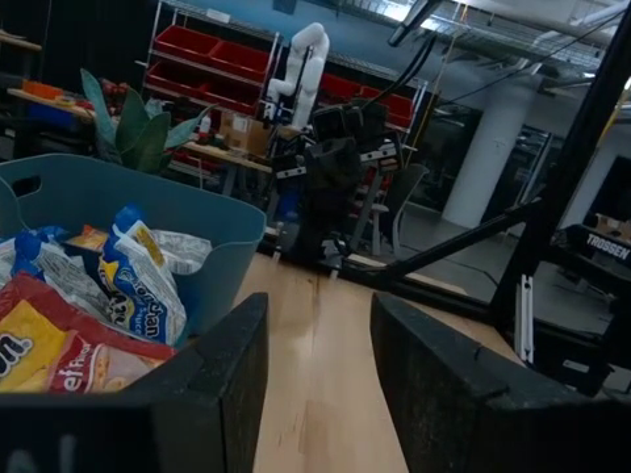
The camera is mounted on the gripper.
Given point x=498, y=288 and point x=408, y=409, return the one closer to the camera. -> point x=408, y=409
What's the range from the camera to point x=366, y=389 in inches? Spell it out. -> eighteen inches
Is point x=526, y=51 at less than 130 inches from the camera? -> nope
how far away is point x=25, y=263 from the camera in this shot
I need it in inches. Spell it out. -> eleven inches
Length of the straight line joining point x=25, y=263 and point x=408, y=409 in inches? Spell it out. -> twelve inches
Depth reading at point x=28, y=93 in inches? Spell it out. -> one hundred twenty-two inches
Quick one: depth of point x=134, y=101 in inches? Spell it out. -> twenty-one inches
